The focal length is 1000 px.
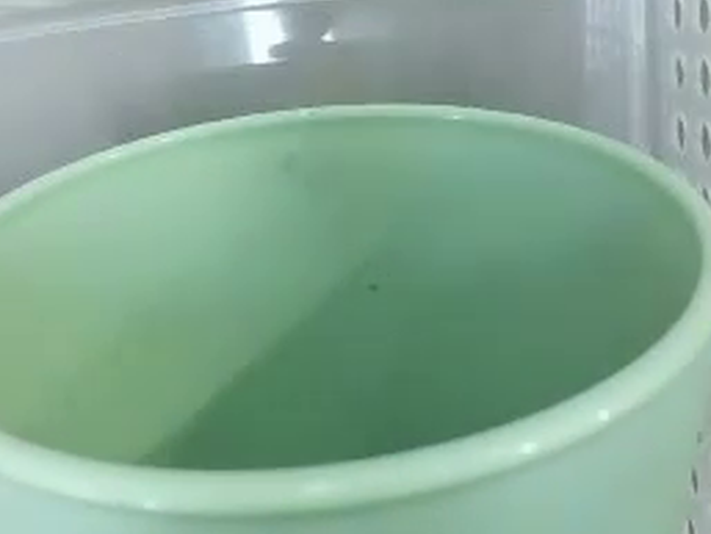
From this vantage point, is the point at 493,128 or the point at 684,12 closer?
the point at 493,128

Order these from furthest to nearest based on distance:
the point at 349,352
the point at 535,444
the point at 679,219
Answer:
the point at 349,352 > the point at 679,219 > the point at 535,444

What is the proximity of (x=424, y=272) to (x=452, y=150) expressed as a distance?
0.018m

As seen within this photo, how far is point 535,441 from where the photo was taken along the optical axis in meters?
0.067

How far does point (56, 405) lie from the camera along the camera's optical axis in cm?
12.2

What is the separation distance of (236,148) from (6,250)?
0.116 ft

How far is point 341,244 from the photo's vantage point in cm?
14.0

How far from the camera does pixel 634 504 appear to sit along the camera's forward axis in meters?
0.078

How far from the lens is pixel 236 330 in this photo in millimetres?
141

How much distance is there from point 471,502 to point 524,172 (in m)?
0.066

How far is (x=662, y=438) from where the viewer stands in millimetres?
77

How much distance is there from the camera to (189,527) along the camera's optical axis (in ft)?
0.215

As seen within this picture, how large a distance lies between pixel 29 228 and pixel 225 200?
1.13 inches

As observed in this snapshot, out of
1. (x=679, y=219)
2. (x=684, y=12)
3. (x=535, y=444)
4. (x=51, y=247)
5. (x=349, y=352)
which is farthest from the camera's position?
(x=684, y=12)

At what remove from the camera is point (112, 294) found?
0.425ft

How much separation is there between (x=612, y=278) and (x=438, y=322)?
0.101ft

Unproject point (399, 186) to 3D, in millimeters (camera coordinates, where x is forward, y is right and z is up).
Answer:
(135, 6, 11)

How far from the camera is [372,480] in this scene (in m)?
0.064

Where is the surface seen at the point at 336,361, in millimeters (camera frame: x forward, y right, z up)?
(144, -3, -14)

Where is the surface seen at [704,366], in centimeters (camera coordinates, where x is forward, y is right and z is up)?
(8.0, 2.9, -0.8)

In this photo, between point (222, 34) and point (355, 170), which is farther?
point (222, 34)

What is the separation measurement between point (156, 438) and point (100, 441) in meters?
0.010

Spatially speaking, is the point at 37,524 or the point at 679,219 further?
the point at 679,219
